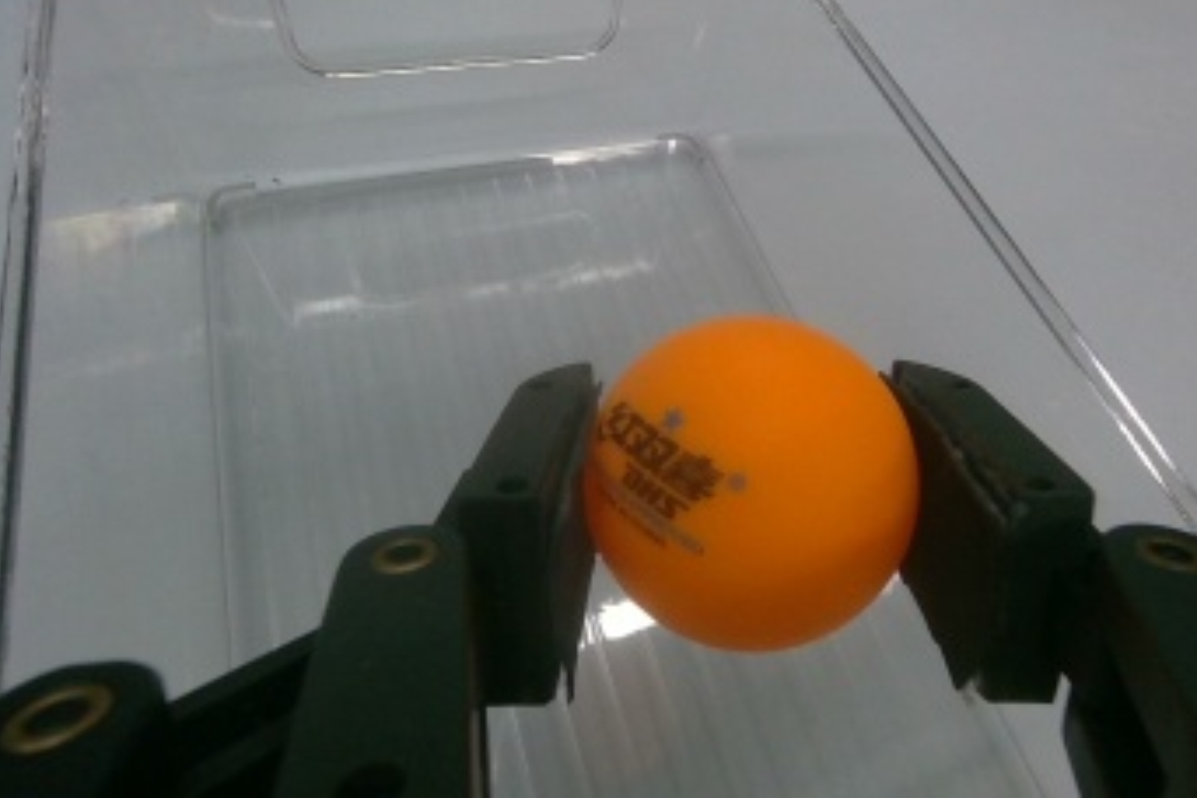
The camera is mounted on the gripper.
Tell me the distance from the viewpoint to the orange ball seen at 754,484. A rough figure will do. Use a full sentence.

Seen from the camera, the orange ball seen at 754,484 lies at a depth of 8 cm.

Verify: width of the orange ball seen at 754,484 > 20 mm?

yes

